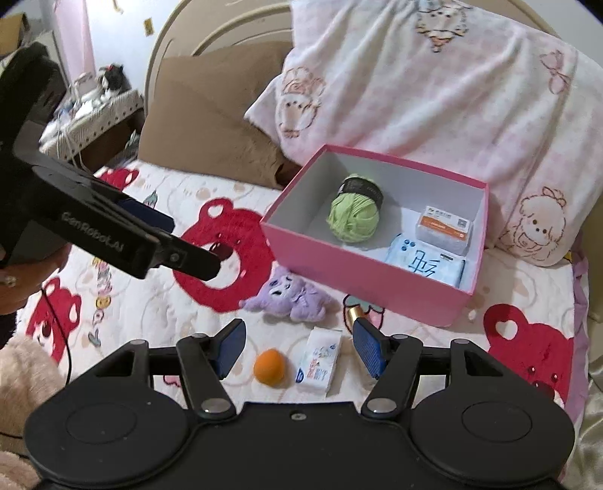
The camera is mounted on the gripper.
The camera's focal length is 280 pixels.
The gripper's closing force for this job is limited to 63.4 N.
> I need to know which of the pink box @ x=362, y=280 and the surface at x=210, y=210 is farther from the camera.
the surface at x=210, y=210
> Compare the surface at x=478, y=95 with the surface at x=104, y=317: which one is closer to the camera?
the surface at x=478, y=95
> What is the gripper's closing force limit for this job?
The closing force limit is 63.4 N.
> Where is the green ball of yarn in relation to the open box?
The green ball of yarn is inside the open box.
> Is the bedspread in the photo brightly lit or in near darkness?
Brightly lit
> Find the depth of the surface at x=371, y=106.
0.399 m
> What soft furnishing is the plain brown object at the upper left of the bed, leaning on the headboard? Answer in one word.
Pillow
